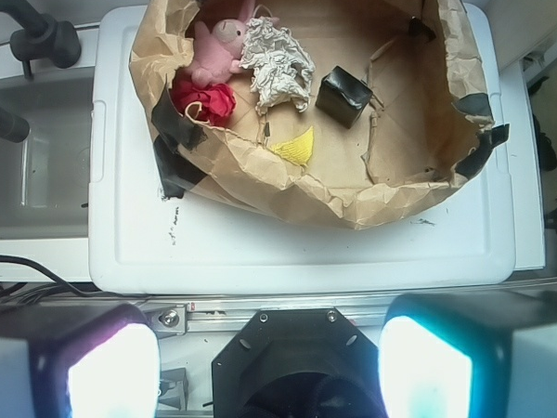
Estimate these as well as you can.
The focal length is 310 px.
[request] Depth of the red cloth near [208, 101] from the viewer (mm)?
[reply] 256 millimetres
[request] Depth of point [500, 274] from the viewer (mm)?
[reply] 291 millimetres
[request] Depth of the yellow cloth near [295, 146] from the viewer (mm)?
[reply] 274 millimetres
[request] Depth of the pink bunny near [220, 43] from the viewer (mm)?
[reply] 272 millimetres
[request] Depth of the black box near [344, 95] from the viewer (mm)?
[reply] 260 millimetres
